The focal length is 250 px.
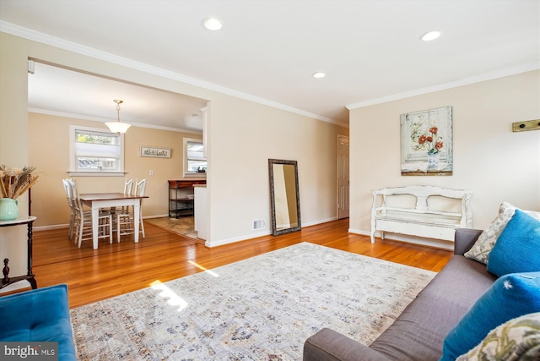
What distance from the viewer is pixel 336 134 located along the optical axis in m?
6.09

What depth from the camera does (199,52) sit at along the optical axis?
2746 mm

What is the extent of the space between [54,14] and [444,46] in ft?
12.3

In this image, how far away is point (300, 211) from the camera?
5125mm

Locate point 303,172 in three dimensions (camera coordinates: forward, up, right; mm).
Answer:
(5219, 162, 709)

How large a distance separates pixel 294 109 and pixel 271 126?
0.76 m

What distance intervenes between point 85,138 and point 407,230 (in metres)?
6.59

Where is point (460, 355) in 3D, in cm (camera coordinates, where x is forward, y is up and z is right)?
(60, -43, 46)

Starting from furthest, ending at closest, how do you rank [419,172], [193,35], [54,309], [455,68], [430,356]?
[419,172] > [455,68] > [193,35] > [54,309] > [430,356]

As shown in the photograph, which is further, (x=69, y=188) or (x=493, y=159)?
(x=69, y=188)

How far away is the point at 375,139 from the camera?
4375 mm

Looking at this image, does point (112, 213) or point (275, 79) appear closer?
point (275, 79)

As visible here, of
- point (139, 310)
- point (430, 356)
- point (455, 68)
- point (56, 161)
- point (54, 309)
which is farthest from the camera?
point (56, 161)

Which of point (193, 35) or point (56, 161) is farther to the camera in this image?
point (56, 161)

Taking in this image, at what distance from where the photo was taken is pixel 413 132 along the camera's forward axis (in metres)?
3.92

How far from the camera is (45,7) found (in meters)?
2.01

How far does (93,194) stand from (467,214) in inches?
254

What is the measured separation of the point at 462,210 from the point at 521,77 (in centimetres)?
181

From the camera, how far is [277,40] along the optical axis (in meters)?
2.50

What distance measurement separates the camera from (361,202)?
4574mm

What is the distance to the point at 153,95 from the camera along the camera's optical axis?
416cm

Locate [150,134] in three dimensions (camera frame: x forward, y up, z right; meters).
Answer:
(6.36, 1.18, -3.10)

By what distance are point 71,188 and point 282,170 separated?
138 inches
